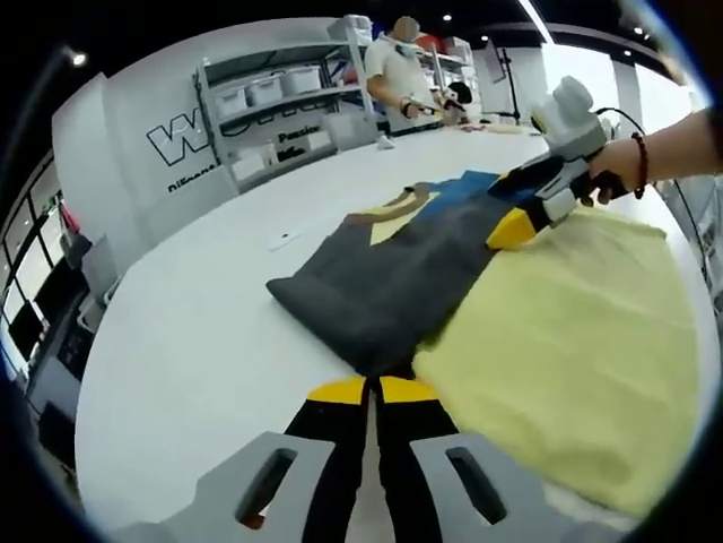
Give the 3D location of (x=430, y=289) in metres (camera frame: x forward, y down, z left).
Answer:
(0.173, 0.013, -0.048)

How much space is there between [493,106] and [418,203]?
4.70 metres

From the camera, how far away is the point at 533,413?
8.4 centimetres

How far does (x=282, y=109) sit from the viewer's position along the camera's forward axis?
1985 millimetres

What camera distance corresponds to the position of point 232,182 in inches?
32.25

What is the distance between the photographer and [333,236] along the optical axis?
0.913 ft

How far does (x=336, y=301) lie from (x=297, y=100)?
87.76 inches

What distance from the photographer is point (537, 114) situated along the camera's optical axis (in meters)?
0.15

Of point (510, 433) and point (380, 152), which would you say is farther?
point (380, 152)

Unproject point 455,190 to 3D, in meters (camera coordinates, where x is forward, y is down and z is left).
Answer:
(0.322, -0.118, -0.131)

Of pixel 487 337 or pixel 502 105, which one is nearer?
pixel 487 337

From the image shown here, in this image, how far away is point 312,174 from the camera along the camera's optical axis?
0.67 meters

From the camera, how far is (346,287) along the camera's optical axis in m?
0.20

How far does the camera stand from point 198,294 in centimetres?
25.6

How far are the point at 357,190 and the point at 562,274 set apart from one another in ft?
1.20

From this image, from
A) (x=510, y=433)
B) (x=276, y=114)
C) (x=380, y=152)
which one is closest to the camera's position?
(x=510, y=433)

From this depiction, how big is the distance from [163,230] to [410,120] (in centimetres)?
136.0

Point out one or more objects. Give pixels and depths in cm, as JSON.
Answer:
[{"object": "big white table", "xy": [203, 339], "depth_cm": 18.6}, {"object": "grey cloth", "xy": [384, 284], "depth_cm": 18.8}]
